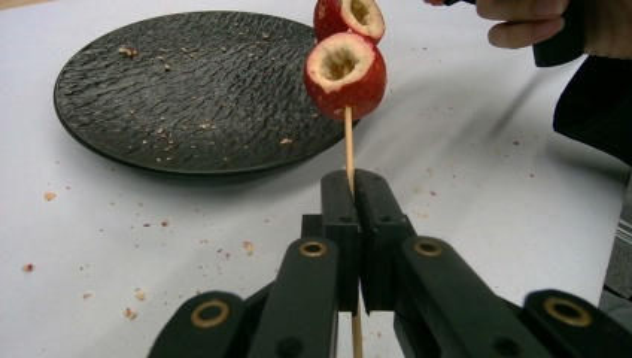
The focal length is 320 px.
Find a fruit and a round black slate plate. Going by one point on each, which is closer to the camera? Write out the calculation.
Fruit: at (345, 66), depth ≈ 10.1 cm
Round black slate plate: at (196, 108), depth ≈ 22.0 cm
Compare the depths: 10.1 < 22.0
Answer: fruit
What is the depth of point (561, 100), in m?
0.236
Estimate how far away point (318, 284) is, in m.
0.060
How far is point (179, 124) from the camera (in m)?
0.205
